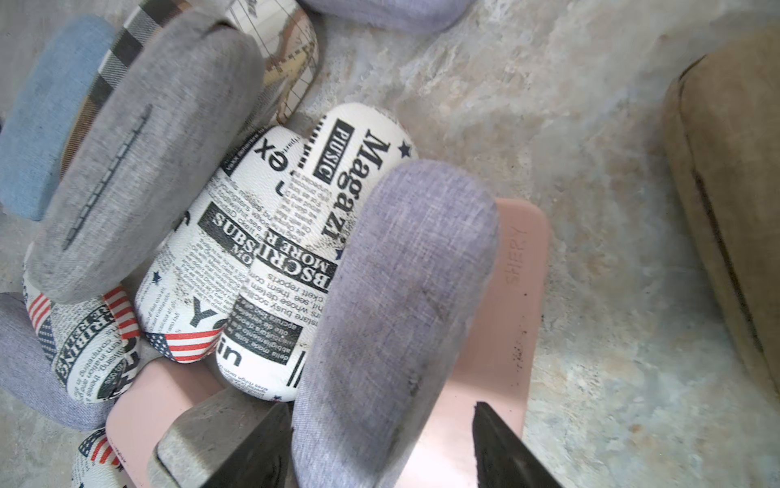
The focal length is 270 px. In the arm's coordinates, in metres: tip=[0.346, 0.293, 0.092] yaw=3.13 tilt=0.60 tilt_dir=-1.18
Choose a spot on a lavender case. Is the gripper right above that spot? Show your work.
Lavender case: pixel (401, 295)
Spot straight below the gripper: (381, 411)
Gap right in the image ≈ 0.008 m
Gap up in the image ≈ 0.038 m
Image right, in the arm's axes = (cos(yaw), sin(yaw)) = (cos(3.13), sin(3.13)) = (-1.000, 0.012)
Image up, in the arm's axes = (-sin(yaw), cos(yaw)) = (-0.012, -1.000)
Move = gap right × image right + gap up × image up = 0.008 × (-1.000, 0.012) + 0.038 × (-0.012, -1.000) = (-0.008, -0.038) m
Target = tip + move = (0.346, 0.293) + (-0.008, -0.038) = (0.338, 0.255) m
Distance to move = √((-0.008)² + (-0.038)²) = 0.039 m
Lined up (within 0.02 m)? 0.039 ≥ 0.02, so no
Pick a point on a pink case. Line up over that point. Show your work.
Pink case: pixel (515, 295)
Spot straight below the gripper: (381, 411)
Gap right in the image ≈ 0.053 m
Gap up in the image ≈ 0.038 m
Image right, in the arm's axes = (cos(yaw), sin(yaw)) = (cos(3.13), sin(3.13)) = (-1.000, 0.012)
Image up, in the arm's axes = (-sin(yaw), cos(yaw)) = (-0.012, -1.000)
Move = gap right × image right + gap up × image up = 0.053 × (-1.000, 0.012) + 0.038 × (-0.012, -1.000) = (-0.053, -0.037) m
Target = tip + move = (0.346, 0.293) + (-0.053, -0.037) = (0.293, 0.256) m
Distance to move = √((-0.053)² + (-0.037)²) = 0.065 m
Already lined up (within 0.02 m)? 0.065 ≥ 0.02, so no
